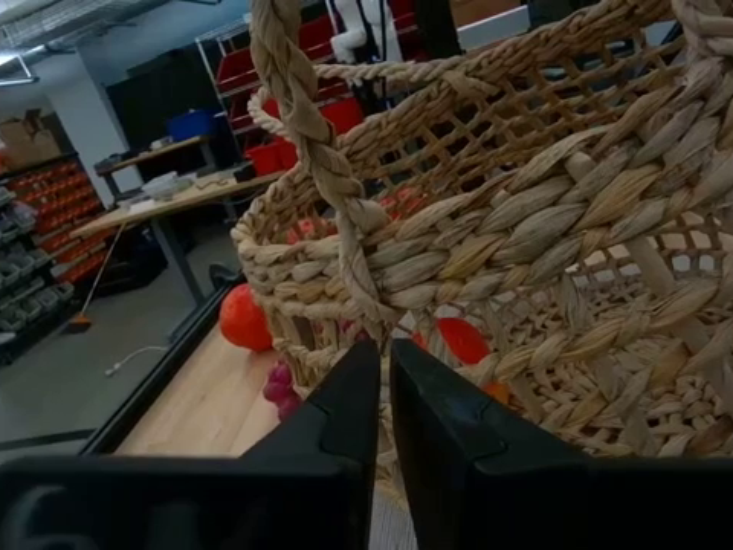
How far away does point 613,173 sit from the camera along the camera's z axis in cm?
10.9

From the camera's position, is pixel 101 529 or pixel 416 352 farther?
pixel 416 352

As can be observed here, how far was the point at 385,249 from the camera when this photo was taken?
0.126 meters

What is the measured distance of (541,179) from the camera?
114 mm

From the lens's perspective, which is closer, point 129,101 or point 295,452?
point 295,452

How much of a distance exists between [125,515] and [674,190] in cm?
12.0

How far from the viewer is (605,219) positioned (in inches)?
4.36

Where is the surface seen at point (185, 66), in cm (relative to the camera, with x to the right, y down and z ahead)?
(-166.9, -192.1, 448.7)

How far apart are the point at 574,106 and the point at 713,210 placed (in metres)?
0.207

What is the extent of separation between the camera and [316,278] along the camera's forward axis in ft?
0.496

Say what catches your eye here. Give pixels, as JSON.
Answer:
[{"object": "thin loop handle", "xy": [319, 168]}]

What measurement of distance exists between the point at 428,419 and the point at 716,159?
8.9 cm

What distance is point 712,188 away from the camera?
11.1cm

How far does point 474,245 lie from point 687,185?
0.048m

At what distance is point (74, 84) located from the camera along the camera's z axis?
4609mm

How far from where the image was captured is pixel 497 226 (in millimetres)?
117

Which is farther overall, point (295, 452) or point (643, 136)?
point (643, 136)

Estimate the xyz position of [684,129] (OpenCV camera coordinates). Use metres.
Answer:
(0.069, -0.031, 0.109)
